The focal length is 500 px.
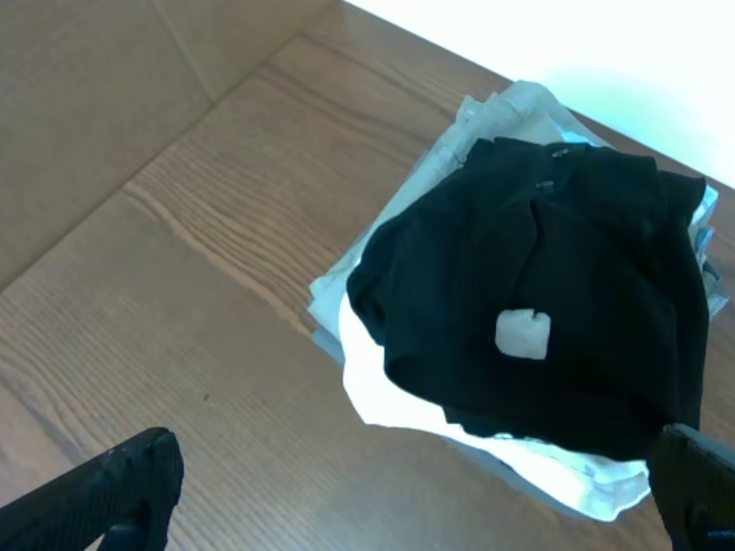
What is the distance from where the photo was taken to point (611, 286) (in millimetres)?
262

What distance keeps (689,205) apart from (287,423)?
0.356 metres

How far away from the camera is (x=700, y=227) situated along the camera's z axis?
1.195ft

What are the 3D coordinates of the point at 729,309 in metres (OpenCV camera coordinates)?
(0.311, 0.030, 0.396)

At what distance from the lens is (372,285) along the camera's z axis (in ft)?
1.031

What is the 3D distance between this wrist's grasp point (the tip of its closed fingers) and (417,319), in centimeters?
18.7

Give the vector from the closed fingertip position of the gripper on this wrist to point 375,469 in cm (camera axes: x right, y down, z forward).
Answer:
(-0.1, 11.7, 29.3)

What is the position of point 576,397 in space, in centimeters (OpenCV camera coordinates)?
(11.3, 6.6, 25.8)

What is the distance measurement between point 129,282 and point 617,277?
0.428 meters

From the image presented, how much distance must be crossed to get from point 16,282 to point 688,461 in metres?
0.581

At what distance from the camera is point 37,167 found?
464mm

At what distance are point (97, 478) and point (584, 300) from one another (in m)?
0.246

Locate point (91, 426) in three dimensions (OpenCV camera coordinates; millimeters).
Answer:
(-229, 126, 436)

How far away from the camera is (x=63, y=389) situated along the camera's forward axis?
45.4cm

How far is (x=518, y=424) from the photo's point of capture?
266 millimetres

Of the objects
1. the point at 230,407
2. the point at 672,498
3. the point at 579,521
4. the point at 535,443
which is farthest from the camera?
the point at 230,407

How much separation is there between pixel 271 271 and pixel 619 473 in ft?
1.084

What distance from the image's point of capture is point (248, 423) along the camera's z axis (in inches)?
16.44

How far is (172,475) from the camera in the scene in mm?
97

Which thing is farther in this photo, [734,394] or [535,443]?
[734,394]

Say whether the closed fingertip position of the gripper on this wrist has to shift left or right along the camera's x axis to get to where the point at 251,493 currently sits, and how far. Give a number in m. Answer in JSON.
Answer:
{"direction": "left", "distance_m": 0.097}

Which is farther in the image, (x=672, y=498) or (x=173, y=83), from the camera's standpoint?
(x=173, y=83)

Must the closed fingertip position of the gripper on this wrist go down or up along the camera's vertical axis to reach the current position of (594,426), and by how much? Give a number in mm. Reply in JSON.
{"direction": "down", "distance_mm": 47}

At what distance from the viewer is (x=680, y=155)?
459mm

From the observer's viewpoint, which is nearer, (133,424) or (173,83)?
(133,424)

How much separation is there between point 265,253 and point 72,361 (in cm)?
19.2

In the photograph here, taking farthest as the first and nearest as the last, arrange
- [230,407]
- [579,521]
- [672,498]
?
[230,407]
[579,521]
[672,498]
